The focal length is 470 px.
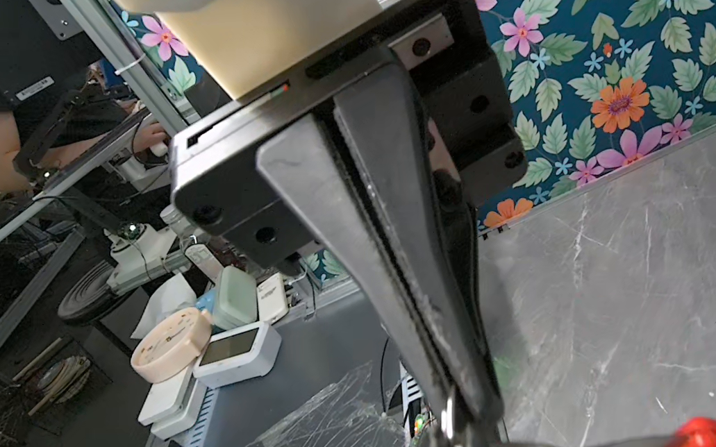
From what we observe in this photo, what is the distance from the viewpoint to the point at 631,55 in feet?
2.223

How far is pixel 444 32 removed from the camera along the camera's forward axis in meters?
0.136

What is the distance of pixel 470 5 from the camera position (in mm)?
133

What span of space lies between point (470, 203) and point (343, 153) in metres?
0.054

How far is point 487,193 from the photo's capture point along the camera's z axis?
16.2 centimetres

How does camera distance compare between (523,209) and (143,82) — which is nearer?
(143,82)

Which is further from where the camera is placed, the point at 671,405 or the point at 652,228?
the point at 652,228

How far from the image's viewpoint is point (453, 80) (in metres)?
0.139

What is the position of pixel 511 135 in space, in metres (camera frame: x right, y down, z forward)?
(0.053, -0.028, 0.152)

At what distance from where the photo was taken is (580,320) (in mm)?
581

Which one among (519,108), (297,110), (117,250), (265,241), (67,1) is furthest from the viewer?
(117,250)

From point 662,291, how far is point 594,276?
0.297 ft

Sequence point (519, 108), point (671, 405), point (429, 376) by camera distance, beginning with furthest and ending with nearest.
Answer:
point (519, 108) → point (671, 405) → point (429, 376)

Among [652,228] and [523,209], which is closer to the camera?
[652,228]

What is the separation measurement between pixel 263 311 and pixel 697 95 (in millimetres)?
876

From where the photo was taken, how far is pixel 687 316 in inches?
19.82

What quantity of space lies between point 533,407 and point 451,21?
0.521 meters

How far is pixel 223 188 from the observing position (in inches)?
5.46

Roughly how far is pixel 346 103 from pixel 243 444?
0.737 m

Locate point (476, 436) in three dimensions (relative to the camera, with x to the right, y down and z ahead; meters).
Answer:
(0.023, 0.037, 0.088)

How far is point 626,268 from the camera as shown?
23.33 inches

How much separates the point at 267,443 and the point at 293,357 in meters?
0.135

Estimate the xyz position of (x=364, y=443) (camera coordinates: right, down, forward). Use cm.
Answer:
(1.8, 26.5, 63.9)
